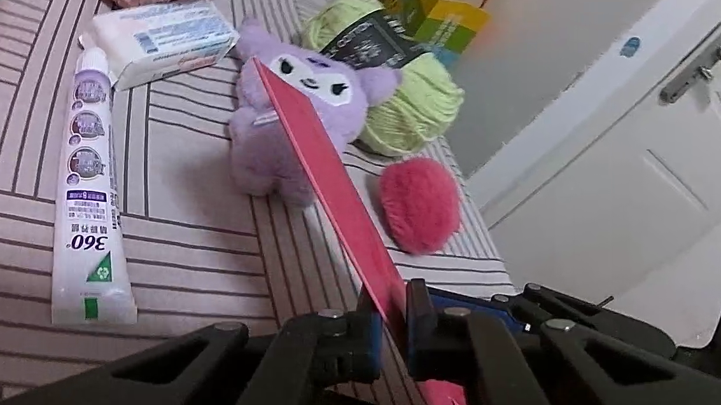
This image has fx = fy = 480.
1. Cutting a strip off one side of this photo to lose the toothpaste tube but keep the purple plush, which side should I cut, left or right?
Left
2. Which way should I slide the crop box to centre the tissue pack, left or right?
Left
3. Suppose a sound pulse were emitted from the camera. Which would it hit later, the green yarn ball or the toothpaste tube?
The green yarn ball
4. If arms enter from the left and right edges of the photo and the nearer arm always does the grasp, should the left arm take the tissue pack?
Yes
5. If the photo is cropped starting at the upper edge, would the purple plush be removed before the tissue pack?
No
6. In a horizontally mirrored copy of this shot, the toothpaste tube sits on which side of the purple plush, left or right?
Right
